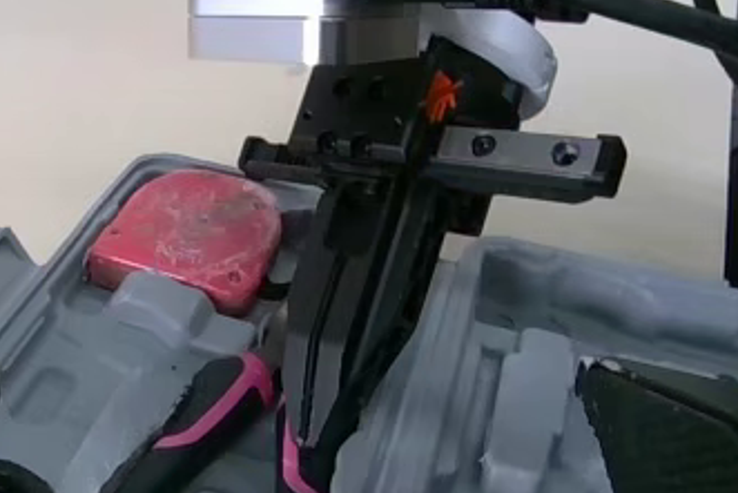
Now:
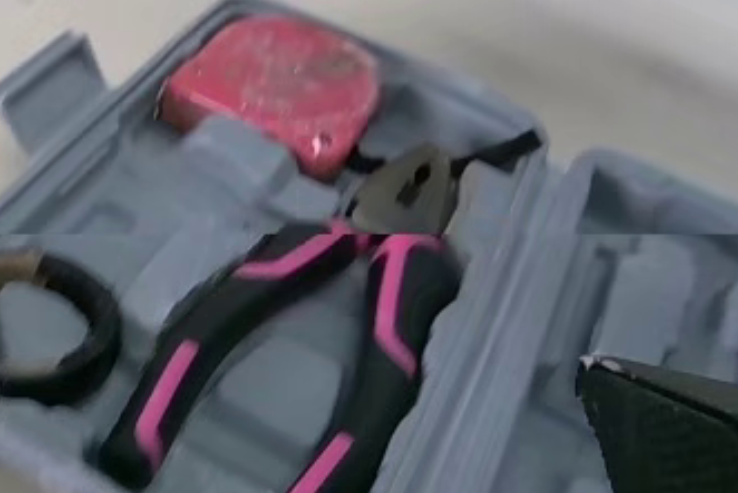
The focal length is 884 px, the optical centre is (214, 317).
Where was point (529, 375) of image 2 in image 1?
[424, 489]
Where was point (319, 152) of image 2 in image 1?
[232, 290]
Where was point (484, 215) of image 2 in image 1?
hidden
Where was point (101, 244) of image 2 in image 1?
[36, 435]
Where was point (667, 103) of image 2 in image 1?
hidden
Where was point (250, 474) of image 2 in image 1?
out of view
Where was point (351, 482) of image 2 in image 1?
out of view
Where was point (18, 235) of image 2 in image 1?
out of view
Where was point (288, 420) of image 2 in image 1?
out of view
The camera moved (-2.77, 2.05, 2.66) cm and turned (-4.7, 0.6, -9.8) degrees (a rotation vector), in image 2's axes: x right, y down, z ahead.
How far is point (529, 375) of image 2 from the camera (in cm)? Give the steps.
Match in image 1: (424, 489)
Lens distortion: small
Without the rotation = (424, 489) rotated by (4.7, -0.6, 9.8) degrees = (386, 447)
Parallax in x = 386 - 529 = -143 px
Pixels from centre = 386 - 214 = 172 px
Depth = (focal length · move right - pixels from centre · move ahead) / parallax = (884 · (-2.77) - 172 · 2.66) / (-143) = (-2448.68 - 457.52) / (-143) = -2906.2 / (-143) = 20.3 cm
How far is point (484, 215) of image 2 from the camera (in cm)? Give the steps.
Match in image 1: hidden, so can't triangulate
Depth by eye ≈ 25.8 cm
